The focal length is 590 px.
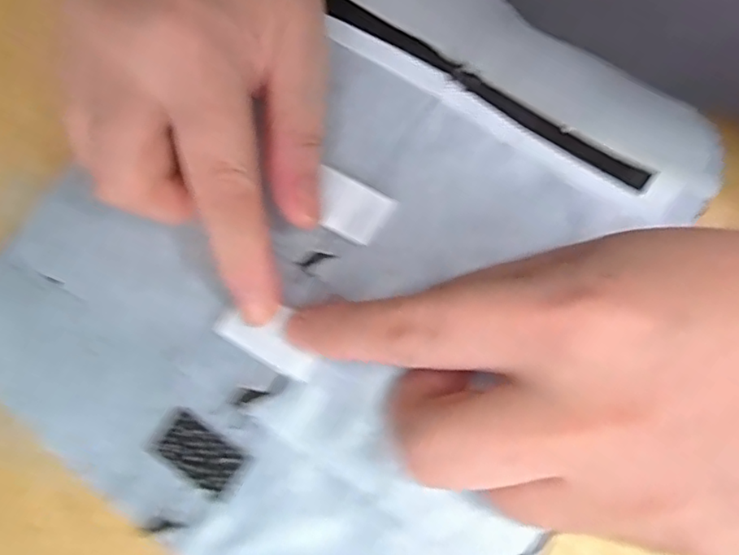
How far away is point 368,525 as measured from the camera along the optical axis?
0.174 m

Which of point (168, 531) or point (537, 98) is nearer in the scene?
point (168, 531)

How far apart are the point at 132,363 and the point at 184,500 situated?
0.152ft

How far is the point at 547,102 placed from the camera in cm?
22.1

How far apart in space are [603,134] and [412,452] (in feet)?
0.454

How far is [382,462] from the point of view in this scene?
180mm

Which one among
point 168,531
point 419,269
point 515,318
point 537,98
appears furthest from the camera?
point 537,98

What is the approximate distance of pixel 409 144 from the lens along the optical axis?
0.691ft

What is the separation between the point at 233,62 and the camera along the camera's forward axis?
169 millimetres

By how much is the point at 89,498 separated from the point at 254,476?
51mm

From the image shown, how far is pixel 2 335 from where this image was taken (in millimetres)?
187

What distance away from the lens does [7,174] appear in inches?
8.12

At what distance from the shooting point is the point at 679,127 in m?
0.215

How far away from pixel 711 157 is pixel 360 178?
120 mm

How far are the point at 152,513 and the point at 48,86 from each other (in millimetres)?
157

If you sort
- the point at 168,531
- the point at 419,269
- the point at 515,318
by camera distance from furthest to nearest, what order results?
the point at 419,269 > the point at 168,531 > the point at 515,318

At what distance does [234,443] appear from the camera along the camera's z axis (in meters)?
0.181

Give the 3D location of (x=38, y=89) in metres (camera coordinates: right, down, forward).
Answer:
(-0.123, -0.070, 0.214)

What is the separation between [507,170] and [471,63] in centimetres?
4.6

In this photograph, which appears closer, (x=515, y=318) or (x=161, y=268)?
(x=515, y=318)

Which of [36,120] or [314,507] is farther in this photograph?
[36,120]

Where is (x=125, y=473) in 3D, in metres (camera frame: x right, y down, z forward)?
(-0.075, 0.060, 0.178)

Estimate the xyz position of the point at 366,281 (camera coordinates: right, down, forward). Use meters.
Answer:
(-0.001, 0.001, 0.196)
